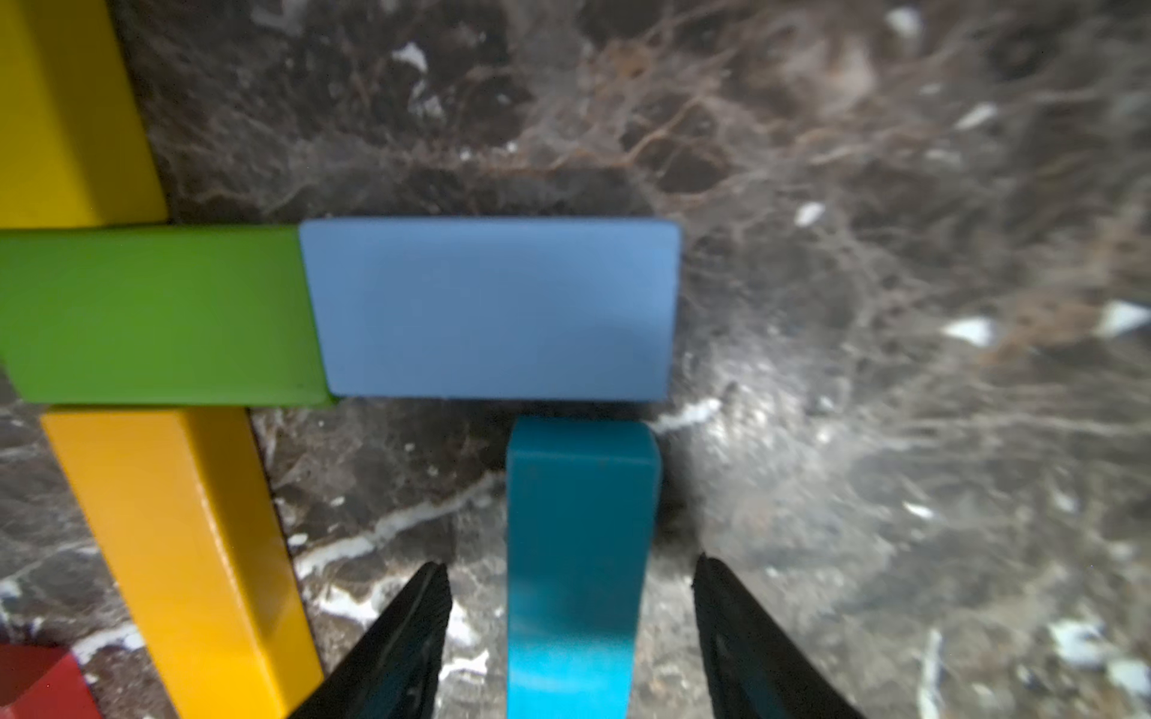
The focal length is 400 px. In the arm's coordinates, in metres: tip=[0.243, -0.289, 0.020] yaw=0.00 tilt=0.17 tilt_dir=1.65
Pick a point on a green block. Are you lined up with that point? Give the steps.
Green block: pixel (156, 314)
Spot straight below the gripper: (566, 577)
Offset right in the image ≈ -0.069 m
Offset up in the image ≈ 0.062 m
Image right, in the arm's axes = (cos(yaw), sin(yaw)) = (cos(0.00), sin(0.00)) = (1.000, 0.000)
Image up, in the arm's axes = (-sin(yaw), cos(yaw)) = (0.000, 1.000)
Move = offset right × image right + offset up × image up = -0.069 × (1.000, 0.000) + 0.062 × (0.000, 1.000) = (-0.069, 0.062) m
Target = tip + move = (0.243, -0.289) + (-0.069, 0.062) = (0.174, -0.227) m
Length of the move = √((-0.069)² + 0.062²) = 0.093 m
Lined up (within 0.02 m)? 0.093 ≥ 0.02, so no
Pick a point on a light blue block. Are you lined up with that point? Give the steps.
Light blue block: pixel (583, 529)
Spot straight below the gripper: (566, 577)
Offset right in the image ≈ 0.004 m
Offset up in the image ≈ 0.023 m
Image right, in the arm's axes = (cos(yaw), sin(yaw)) = (cos(0.00), sin(0.00)) = (1.000, 0.000)
Image up, in the arm's axes = (-sin(yaw), cos(yaw)) = (0.000, 1.000)
Move = offset right × image right + offset up × image up = 0.004 × (1.000, 0.000) + 0.023 × (0.000, 1.000) = (0.004, 0.023) m
Target = tip + move = (0.243, -0.289) + (0.004, 0.023) = (0.247, -0.266) m
Length of the move = √(0.004² + 0.023²) = 0.023 m
Lined up (within 0.02 m)? 0.023 ≥ 0.02, so no
